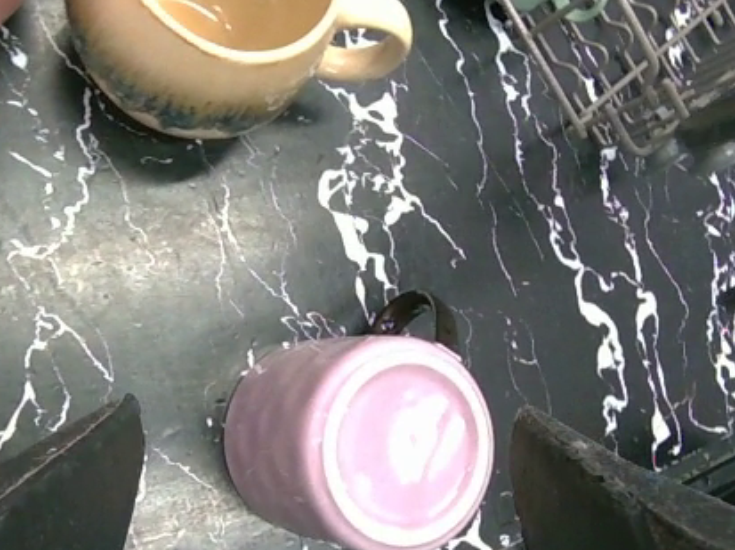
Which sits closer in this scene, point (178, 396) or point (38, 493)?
point (38, 493)

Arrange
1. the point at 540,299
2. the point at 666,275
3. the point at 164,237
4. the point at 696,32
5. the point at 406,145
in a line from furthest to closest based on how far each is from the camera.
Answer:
the point at 696,32 > the point at 666,275 > the point at 540,299 > the point at 406,145 > the point at 164,237

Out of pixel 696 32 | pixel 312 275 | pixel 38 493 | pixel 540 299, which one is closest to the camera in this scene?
pixel 38 493

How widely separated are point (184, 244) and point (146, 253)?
0.68 inches

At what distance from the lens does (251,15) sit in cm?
30.6

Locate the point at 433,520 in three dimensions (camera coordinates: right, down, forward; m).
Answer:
(0.024, 0.090, 0.251)

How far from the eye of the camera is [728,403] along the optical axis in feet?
1.54

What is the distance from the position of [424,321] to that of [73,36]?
8.10 inches

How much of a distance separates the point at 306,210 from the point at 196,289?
0.07 meters

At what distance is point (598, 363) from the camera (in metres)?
0.42

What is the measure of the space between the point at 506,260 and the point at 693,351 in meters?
0.16

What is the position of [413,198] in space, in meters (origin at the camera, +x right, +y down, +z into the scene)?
(0.024, -0.040, 0.373)

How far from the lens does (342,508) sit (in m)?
0.23

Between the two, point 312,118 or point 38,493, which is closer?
point 38,493

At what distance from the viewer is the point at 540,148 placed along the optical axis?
0.42 meters

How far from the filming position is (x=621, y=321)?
433 mm

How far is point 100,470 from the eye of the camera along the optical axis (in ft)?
0.39

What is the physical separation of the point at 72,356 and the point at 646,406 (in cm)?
33.4

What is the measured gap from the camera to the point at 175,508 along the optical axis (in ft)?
0.95

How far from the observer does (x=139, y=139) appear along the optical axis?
0.31m

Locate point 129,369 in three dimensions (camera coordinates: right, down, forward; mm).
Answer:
(-102, 40, 290)

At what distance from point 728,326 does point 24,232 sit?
437 millimetres

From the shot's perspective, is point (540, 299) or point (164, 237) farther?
point (540, 299)
